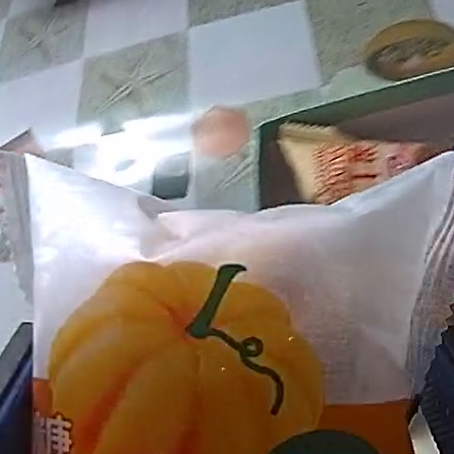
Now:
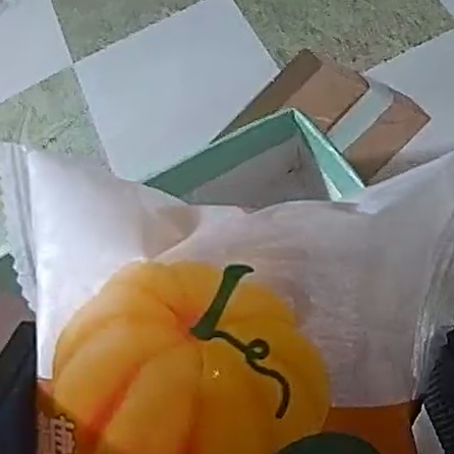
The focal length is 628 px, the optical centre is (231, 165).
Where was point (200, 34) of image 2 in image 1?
out of view
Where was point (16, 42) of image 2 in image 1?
out of view
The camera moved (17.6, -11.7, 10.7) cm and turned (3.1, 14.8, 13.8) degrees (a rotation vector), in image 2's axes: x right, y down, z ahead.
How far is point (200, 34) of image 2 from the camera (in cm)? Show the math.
In image 1: out of view, so can't triangulate
Depth: about 23.4 cm
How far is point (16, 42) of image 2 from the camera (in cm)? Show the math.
In image 1: out of view, so can't triangulate
Depth: about 25.2 cm
